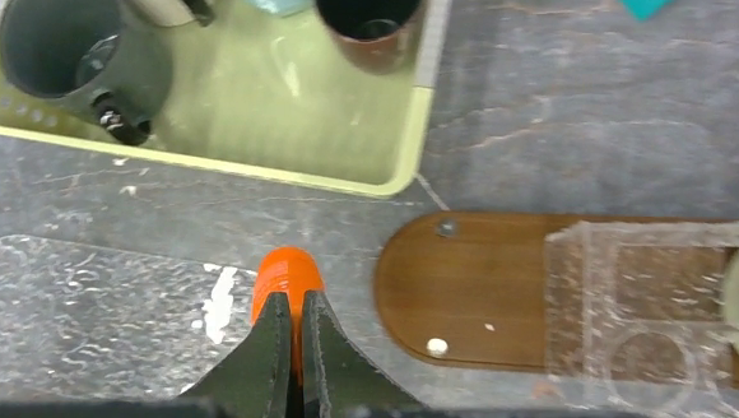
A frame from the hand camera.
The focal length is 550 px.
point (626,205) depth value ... 38.9 cm
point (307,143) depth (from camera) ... 40.5 cm
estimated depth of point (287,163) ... 40.4 cm
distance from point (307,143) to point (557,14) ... 19.6 cm
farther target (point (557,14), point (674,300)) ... Point (557,14)
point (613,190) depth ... 39.1 cm
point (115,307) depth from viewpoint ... 40.2 cm
